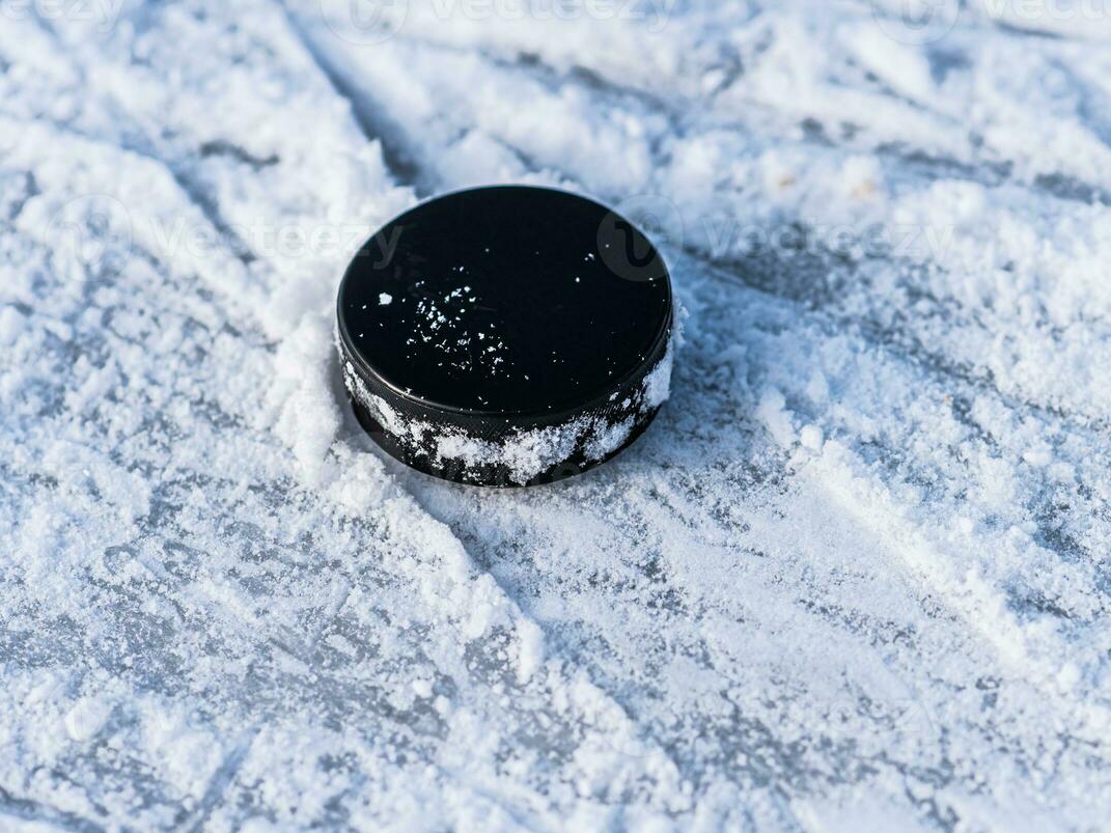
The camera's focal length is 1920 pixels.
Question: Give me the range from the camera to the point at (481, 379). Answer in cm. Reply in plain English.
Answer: The depth is 42.8 centimetres.

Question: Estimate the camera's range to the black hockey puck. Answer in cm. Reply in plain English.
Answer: Somewhere near 43.6 centimetres.

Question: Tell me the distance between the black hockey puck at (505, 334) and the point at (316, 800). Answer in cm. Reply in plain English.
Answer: ~11.3 centimetres

